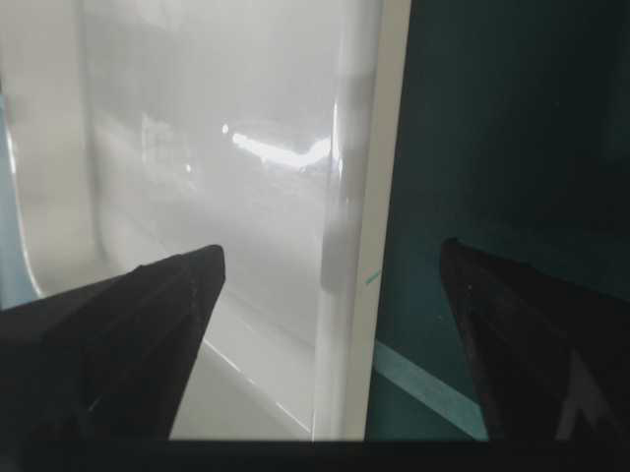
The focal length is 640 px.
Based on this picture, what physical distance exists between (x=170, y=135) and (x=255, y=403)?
4.84 inches

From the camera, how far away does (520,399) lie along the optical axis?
12.2 cm

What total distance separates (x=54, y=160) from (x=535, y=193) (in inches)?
11.45

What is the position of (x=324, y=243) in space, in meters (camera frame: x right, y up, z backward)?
(0.003, 0.002, -0.200)

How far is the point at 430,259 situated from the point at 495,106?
0.047 m

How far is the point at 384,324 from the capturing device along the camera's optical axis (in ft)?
0.665

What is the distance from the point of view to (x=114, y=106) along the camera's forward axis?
32.2cm

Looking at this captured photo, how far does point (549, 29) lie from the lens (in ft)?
0.456

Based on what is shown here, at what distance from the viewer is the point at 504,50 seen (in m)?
0.148

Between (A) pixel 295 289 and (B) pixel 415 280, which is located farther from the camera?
(A) pixel 295 289

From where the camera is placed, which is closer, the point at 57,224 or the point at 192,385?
the point at 192,385

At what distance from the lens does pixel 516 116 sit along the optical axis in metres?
0.150

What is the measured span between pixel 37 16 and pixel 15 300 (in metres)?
0.358

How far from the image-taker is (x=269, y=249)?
0.241m

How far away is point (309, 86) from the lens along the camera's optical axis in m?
0.202

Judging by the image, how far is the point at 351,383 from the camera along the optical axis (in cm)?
17.8

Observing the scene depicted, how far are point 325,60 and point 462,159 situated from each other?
57 millimetres

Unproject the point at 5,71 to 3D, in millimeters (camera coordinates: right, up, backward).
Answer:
(-162, 94, -330)

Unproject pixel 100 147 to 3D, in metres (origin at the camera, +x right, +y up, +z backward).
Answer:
(-0.118, 0.057, -0.348)

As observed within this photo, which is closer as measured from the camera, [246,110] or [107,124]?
[246,110]

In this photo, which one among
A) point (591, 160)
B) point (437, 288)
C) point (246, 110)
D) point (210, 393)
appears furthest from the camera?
point (210, 393)

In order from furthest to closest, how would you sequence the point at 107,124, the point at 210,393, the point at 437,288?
the point at 107,124
the point at 210,393
the point at 437,288
